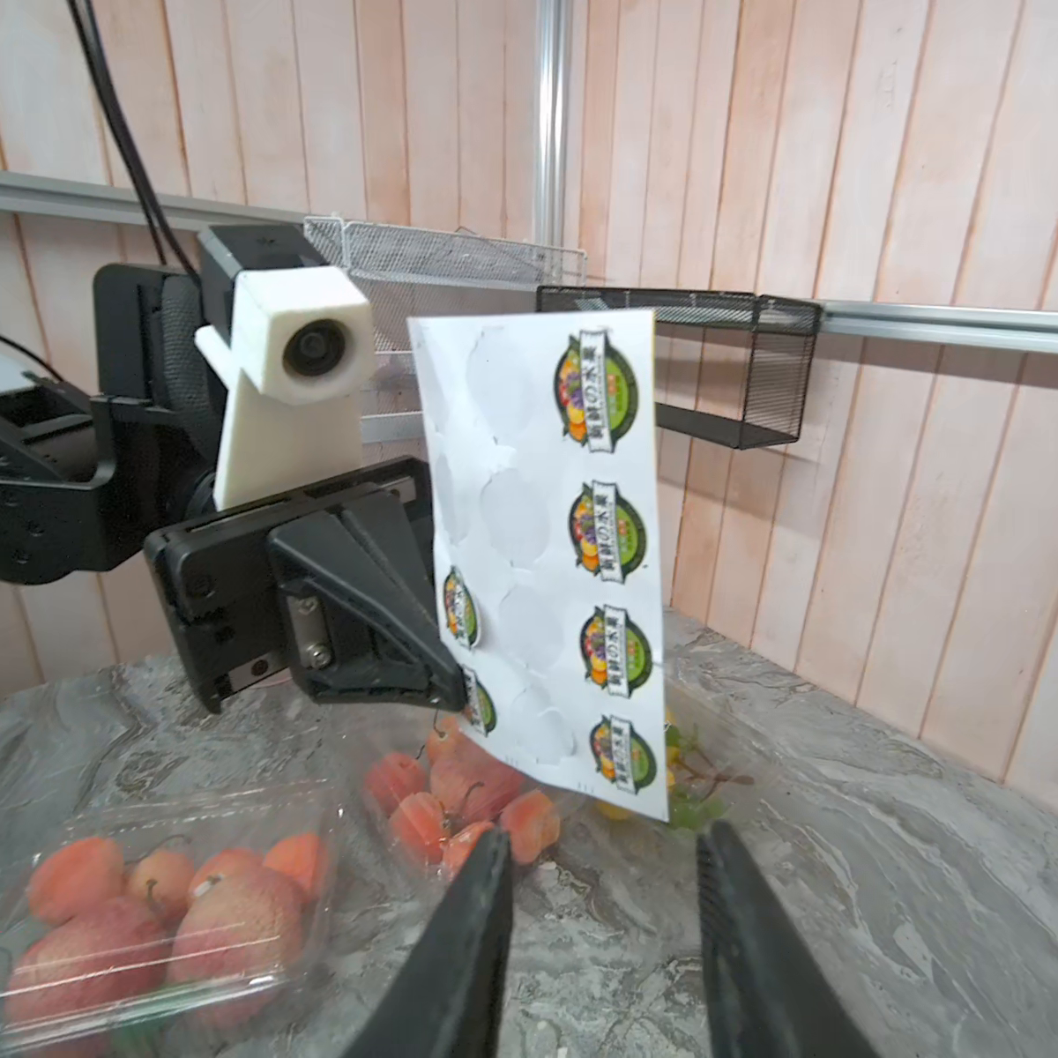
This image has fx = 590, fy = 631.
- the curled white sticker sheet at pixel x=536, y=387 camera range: 135 mm
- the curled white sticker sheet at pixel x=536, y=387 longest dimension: 119 mm
